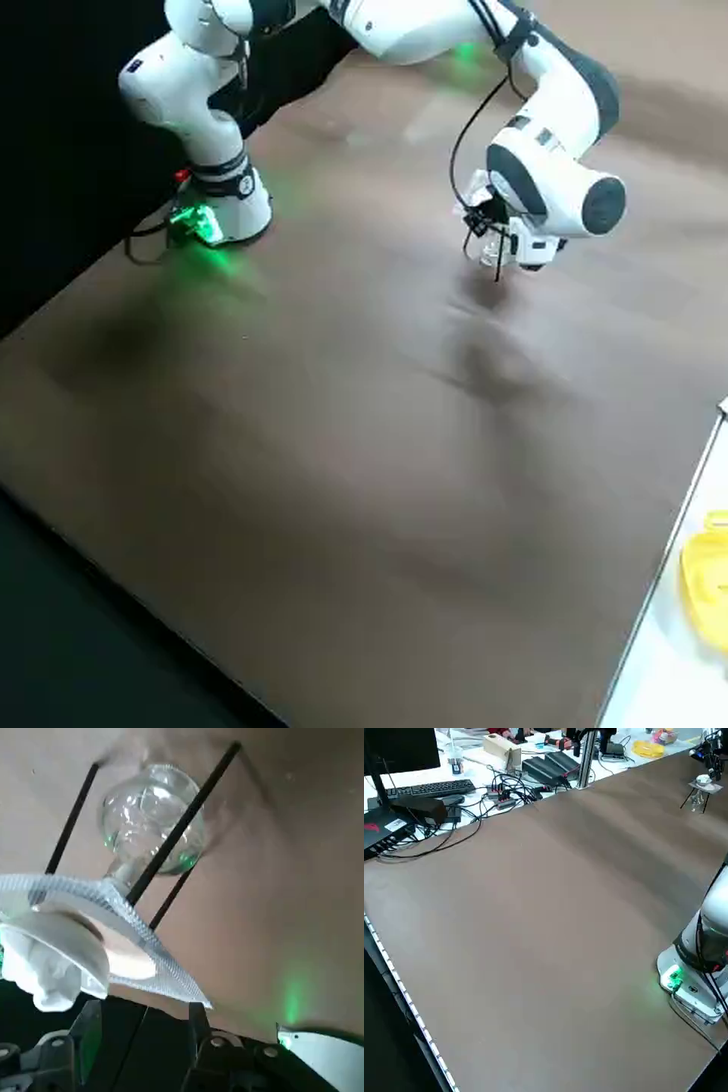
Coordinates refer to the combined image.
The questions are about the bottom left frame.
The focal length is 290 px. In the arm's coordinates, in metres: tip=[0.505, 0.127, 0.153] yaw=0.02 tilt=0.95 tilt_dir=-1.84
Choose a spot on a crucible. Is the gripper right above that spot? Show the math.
Crucible: pixel (83, 939)
Spot straight below the gripper: (164, 969)
Offset right in the picture ≈ -0.039 m
Offset up in the picture ≈ 0.029 m
Picture right, in the arm's axes = (cos(yaw), sin(yaw)) = (cos(0.02), sin(0.02)) = (1.000, 0.020)
Picture up, in the arm's axes = (-sin(yaw), cos(yaw)) = (-0.020, 1.000)
Move = offset right × picture right + offset up × picture up = -0.039 × (1.000, 0.020) + 0.029 × (-0.020, 1.000) = (-0.040, 0.028) m
New position = tip + move = (0.505, 0.127) + (-0.040, 0.028) = (0.465, 0.155) m
Length of the move = √((-0.040)² + 0.028²) = 0.049 m
Lined up (within 0.02 m)? 0.049 ≥ 0.02, so no
